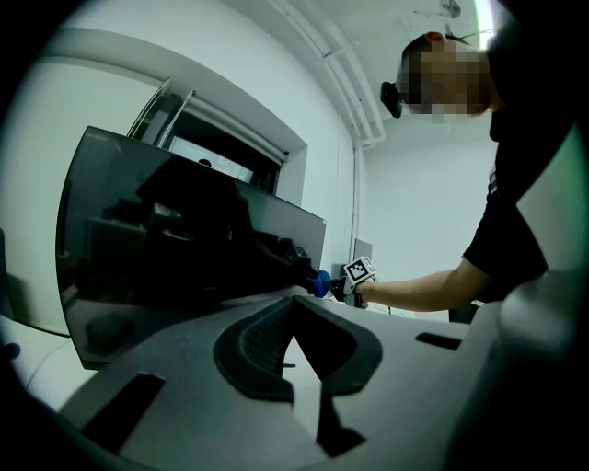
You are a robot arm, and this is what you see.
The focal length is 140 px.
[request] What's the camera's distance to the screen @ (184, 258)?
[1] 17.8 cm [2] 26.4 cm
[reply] 1
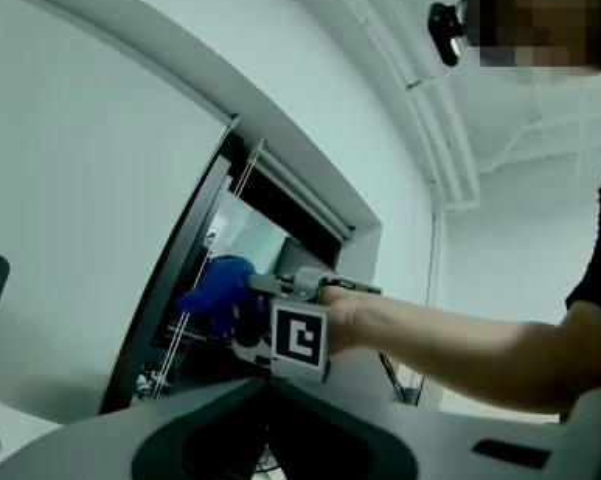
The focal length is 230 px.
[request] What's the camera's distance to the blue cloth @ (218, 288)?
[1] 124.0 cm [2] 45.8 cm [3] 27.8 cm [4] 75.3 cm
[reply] 3
